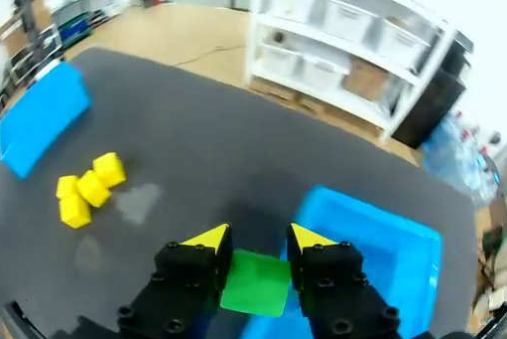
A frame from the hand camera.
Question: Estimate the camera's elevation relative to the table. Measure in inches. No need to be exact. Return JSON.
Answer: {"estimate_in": 9}

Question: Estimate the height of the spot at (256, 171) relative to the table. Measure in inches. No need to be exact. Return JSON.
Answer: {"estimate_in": 0}

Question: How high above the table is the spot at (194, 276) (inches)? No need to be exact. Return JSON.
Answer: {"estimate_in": 6}

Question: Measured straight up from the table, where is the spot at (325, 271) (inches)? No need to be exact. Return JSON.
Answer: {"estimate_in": 6}

